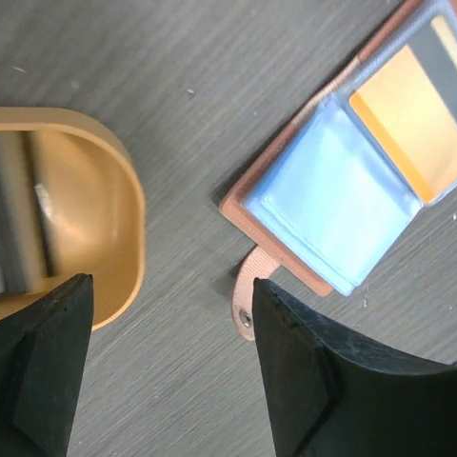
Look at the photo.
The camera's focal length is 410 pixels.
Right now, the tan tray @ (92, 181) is 2.8 inches from the gripper tips.
